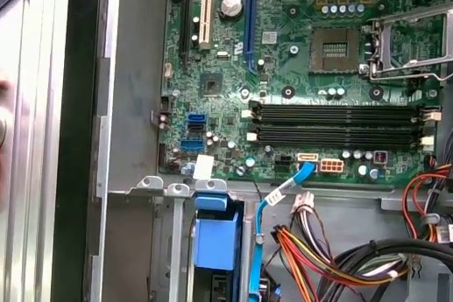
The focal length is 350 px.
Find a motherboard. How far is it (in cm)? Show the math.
Pixel: (287, 75)
Edge pixels: (163, 76), (440, 86)
Span in the image = sqrt((440 - 163)^2 + (86 - 76)^2) = 277 px
Actual span: about 24.7 cm
Distance from the camera = focal length * actual span / span in the image = 350 * 24.7 / 277 = 31.2 cm
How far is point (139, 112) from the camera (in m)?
0.30
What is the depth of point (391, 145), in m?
0.30
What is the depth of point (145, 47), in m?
0.30
